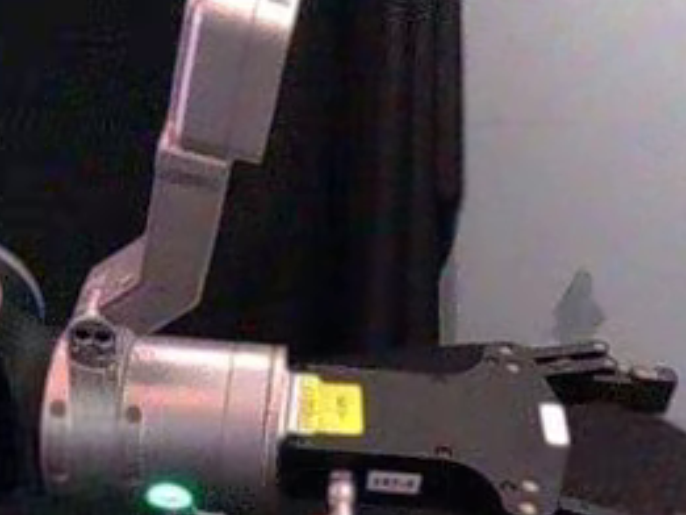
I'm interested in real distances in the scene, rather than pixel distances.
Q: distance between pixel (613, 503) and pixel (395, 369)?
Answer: Around 280mm.
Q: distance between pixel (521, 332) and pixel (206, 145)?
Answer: Around 667mm.
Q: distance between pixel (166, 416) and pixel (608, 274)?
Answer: Around 519mm.
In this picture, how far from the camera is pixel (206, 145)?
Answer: Around 274mm.
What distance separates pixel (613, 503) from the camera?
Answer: Around 592mm.
